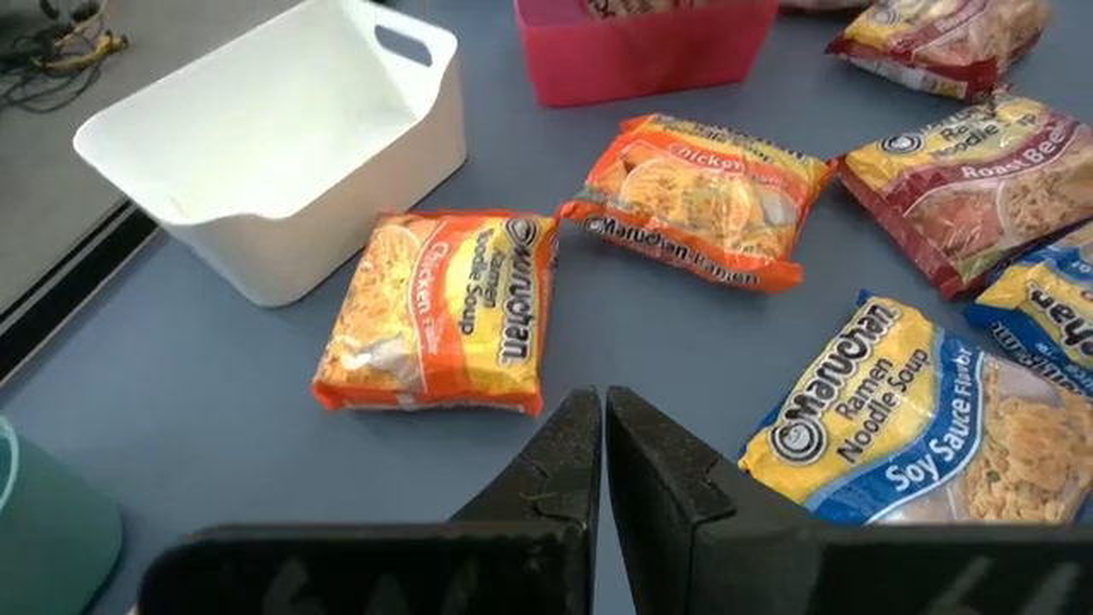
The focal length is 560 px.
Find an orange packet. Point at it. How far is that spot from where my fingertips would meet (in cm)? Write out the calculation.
Where the fingertips would meet: pixel (602, 409), depth ≈ 11.0 cm
Orange packet: pixel (441, 315), depth ≈ 27.1 cm
Ahead = object depth - fingertip depth = 27.1 - 11.0 = 16.1 cm
Right of the fingertips ≈ -6.4 cm
Down from the fingertips ≈ -1.8 cm
Distance = √(ahead² + right² + down²) = √(16.1² + (-6.4)² + (-1.8)²) = 17.4 cm
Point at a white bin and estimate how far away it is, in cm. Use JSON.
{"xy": [274, 127], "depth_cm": 38.3}
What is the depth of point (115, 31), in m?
2.29
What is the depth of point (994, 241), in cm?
28.4
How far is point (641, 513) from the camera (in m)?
0.08
